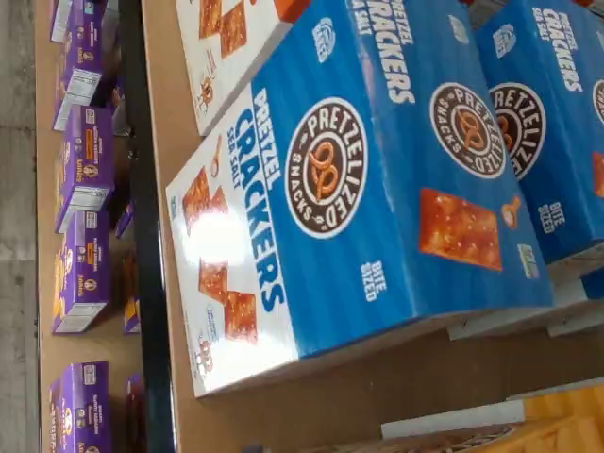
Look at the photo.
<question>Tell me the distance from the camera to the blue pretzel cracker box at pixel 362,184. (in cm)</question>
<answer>21.1 cm</answer>
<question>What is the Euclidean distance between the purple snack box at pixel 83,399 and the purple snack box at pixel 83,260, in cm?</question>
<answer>18.9 cm</answer>
